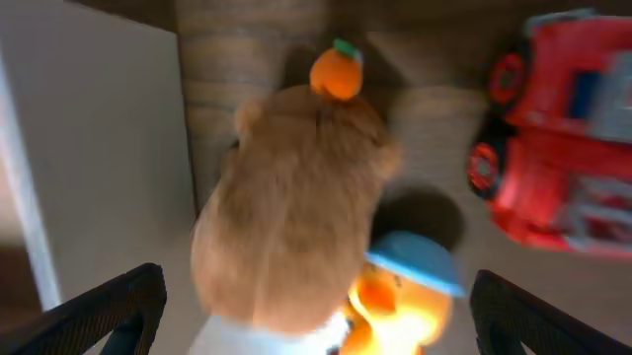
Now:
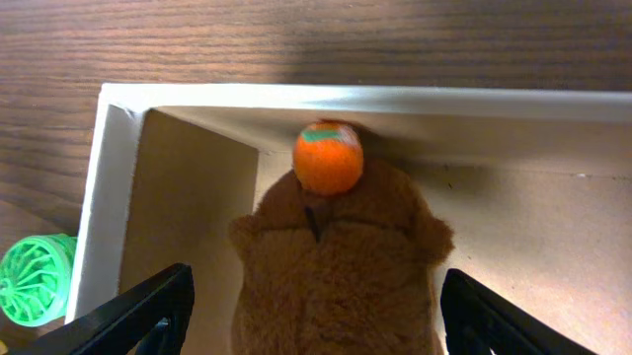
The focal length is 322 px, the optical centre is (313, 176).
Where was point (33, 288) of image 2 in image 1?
out of view
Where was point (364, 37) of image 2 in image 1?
out of view
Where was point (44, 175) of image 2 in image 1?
out of view
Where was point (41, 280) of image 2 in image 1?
out of view
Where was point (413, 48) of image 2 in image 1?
out of view
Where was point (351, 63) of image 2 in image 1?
out of view
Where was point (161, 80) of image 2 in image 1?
out of view
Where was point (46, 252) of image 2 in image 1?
out of view
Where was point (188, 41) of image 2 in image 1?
out of view
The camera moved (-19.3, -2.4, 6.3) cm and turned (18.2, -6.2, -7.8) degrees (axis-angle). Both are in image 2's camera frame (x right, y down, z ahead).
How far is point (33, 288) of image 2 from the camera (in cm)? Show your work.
Same point in image 1: out of view, so can't triangulate
Depth ≈ 17.8 cm
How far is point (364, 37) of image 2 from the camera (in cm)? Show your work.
Same point in image 1: out of view, so can't triangulate
Depth ≈ 17.2 cm
